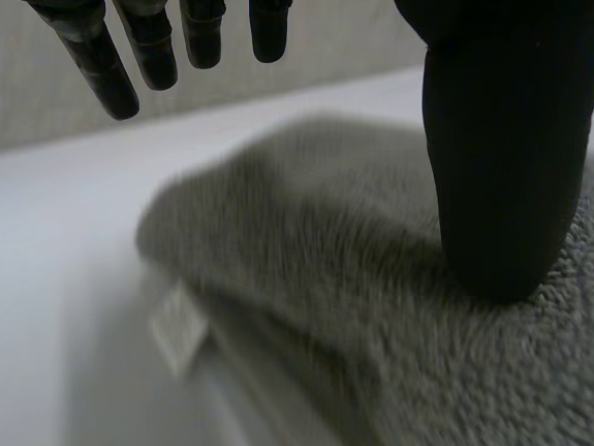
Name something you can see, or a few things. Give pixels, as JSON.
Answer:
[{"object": "white label", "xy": [177, 327]}]

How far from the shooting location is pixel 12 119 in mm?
508

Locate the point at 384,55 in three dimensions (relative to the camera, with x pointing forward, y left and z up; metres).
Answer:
(0.756, -0.164, 0.314)

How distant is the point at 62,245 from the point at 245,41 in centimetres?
40.2

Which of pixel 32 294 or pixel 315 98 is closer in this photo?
pixel 32 294

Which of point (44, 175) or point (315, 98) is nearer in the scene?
point (44, 175)

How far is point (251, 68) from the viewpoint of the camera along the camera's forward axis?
25.25 inches

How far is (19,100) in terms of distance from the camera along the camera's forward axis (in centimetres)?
50.5

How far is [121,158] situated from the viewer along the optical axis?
588mm

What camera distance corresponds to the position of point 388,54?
76.1cm

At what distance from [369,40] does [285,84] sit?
186mm

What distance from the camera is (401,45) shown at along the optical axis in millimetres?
769

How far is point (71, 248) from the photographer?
40.8cm

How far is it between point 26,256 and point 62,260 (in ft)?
0.166

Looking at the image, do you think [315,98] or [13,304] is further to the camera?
[315,98]

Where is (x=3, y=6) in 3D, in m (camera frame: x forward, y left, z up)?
(0.468, 0.351, 0.259)

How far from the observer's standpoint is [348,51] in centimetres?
71.7

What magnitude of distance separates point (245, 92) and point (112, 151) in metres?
0.225
